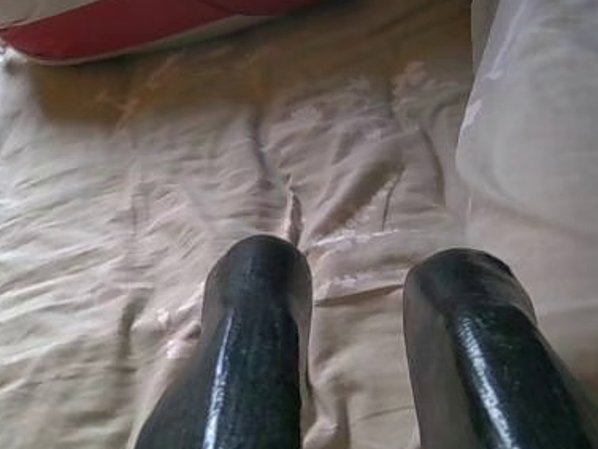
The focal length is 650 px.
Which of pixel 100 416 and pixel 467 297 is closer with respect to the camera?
pixel 467 297

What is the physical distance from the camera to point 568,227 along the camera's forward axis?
33.4 centimetres

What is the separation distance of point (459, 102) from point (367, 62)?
0.409 feet

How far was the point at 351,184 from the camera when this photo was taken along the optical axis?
563 millimetres

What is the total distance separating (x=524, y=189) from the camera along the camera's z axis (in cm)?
37.4

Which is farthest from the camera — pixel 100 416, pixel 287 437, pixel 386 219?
pixel 386 219

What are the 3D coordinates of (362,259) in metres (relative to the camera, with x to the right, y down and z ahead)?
(0.049, 0.027, 0.496)

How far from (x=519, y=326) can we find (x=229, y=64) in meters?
0.709

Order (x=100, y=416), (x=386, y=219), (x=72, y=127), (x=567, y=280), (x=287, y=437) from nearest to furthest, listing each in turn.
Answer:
(x=287, y=437) → (x=567, y=280) → (x=100, y=416) → (x=386, y=219) → (x=72, y=127)

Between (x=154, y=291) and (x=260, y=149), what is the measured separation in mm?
183

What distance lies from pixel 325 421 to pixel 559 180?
20.7 cm

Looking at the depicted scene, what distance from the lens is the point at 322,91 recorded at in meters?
0.673

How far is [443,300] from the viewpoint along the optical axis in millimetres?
80

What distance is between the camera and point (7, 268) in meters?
0.587

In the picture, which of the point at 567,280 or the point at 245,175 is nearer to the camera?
the point at 567,280

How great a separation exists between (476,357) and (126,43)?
0.759 m

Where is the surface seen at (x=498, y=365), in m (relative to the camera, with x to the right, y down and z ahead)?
(0.021, 0.015, 0.066)

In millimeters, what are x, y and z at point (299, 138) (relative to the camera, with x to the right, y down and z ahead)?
(1, -83, 628)

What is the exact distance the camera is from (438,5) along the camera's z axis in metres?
0.714

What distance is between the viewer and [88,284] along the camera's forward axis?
546mm

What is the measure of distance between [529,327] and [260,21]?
0.744 meters

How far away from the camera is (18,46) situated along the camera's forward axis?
77.6 centimetres

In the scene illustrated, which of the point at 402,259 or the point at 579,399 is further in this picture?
the point at 402,259
